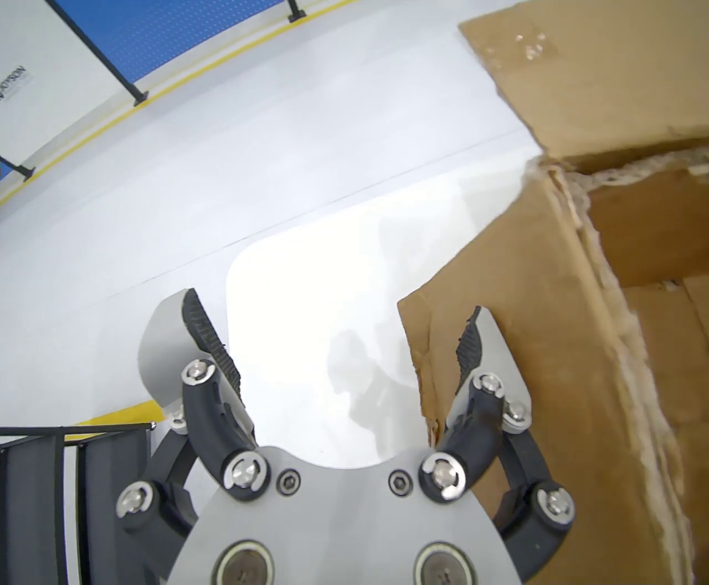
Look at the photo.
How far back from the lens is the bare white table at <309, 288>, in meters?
0.280
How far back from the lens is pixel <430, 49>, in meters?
1.358
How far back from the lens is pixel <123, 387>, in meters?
1.085
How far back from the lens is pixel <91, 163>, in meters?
1.878
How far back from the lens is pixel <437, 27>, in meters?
1.418
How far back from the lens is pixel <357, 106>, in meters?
1.328
